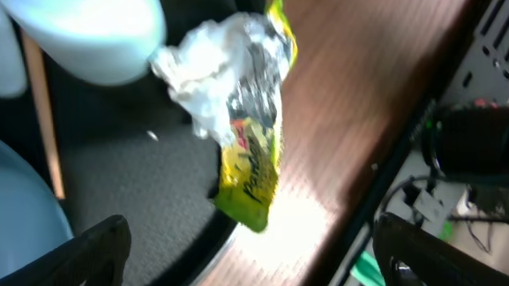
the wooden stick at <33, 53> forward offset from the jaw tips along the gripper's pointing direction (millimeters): 102
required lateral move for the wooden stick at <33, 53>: left
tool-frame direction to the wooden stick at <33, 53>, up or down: up
